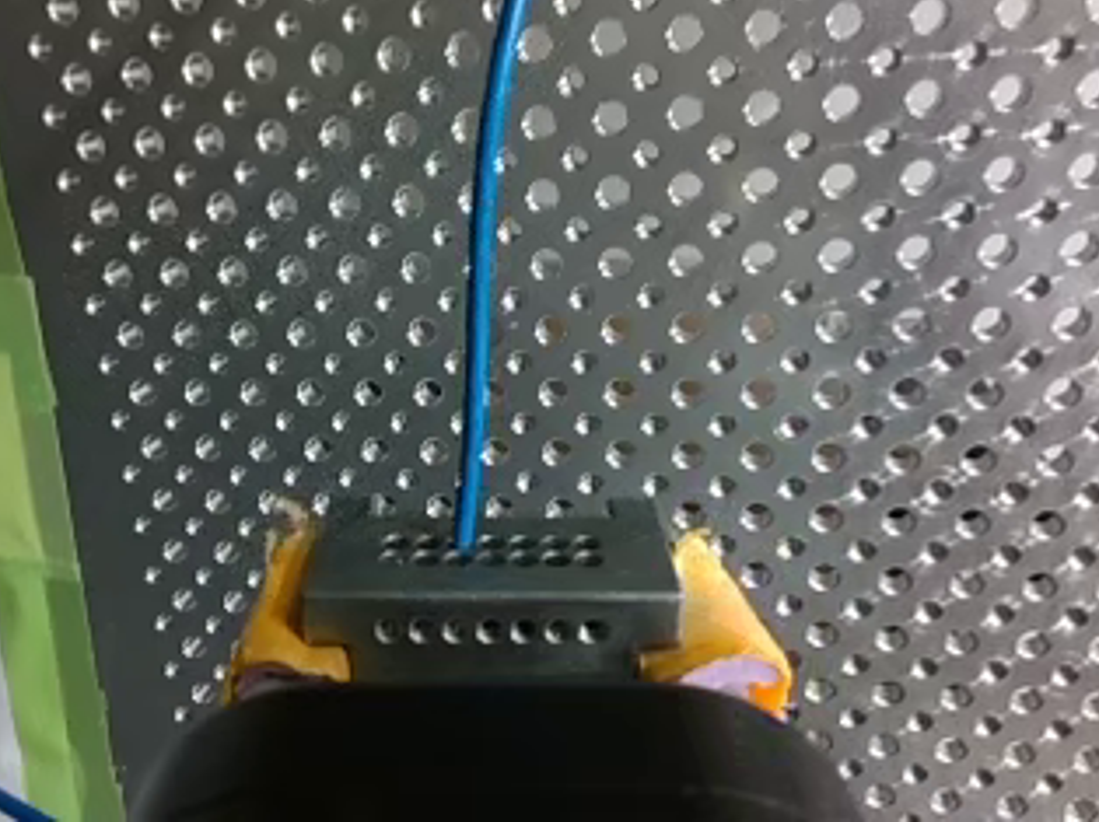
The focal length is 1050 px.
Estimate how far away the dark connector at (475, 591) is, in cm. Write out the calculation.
Real size ≈ 4.4 cm
Endpoints: (306, 591), (677, 591)
Size in the image = 677 − 306 = 371 px
Depth = focal length × real size ÷ size in the image = 1050 × 4.4 ÷ 371 = 12.5 cm
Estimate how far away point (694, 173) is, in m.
0.290
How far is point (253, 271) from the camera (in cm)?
32.9
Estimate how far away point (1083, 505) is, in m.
0.300
